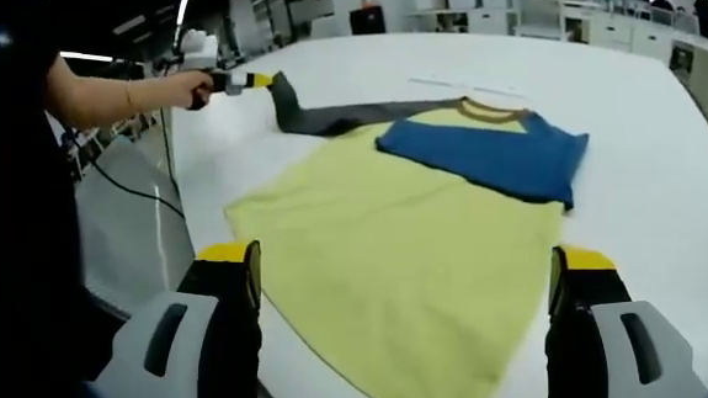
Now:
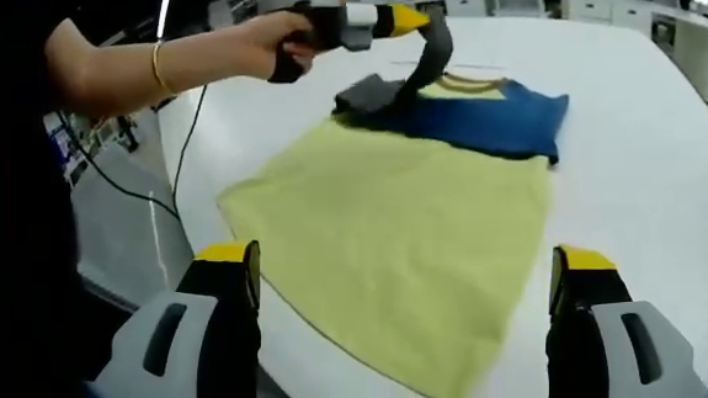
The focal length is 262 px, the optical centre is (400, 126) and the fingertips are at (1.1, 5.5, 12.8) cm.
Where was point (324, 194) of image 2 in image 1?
[332, 219]
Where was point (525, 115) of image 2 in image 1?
[544, 153]
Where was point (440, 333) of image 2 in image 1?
[438, 371]
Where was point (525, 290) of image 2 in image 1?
[526, 337]
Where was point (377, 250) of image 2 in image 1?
[382, 284]
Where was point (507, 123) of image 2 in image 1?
[526, 161]
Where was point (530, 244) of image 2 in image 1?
[535, 293]
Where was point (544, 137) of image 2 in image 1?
[561, 179]
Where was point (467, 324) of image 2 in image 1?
[465, 365]
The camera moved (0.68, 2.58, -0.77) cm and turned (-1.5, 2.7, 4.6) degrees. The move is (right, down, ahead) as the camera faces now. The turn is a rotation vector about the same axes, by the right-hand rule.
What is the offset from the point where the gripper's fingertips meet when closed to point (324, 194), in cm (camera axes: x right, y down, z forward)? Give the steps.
Same point in image 1: (332, 219)
Lens distortion: too large to triangulate
Depth by eye ≈ 27.8 cm
Right of the camera ≈ -8.5 cm
Down from the camera ≈ 7.6 cm
Offset = (right, down, depth) - fingertips = (-8.5, 7.6, 27.8) - (1.1, 5.5, 12.8) = (-9.6, 2.1, 15.0) cm
Would closing now pinch that exact spot? no
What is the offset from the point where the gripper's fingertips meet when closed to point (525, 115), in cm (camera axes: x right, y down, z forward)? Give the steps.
Same point in image 1: (544, 153)
Lens distortion: too large to triangulate
Depth by eye ≈ 31.6 cm
Right of the camera ≈ 16.3 cm
Down from the camera ≈ -1.5 cm
Offset = (right, down, depth) - fingertips = (16.3, -1.5, 31.6) - (1.1, 5.5, 12.8) = (15.2, -7.0, 18.8) cm
Would closing now pinch that exact spot? no
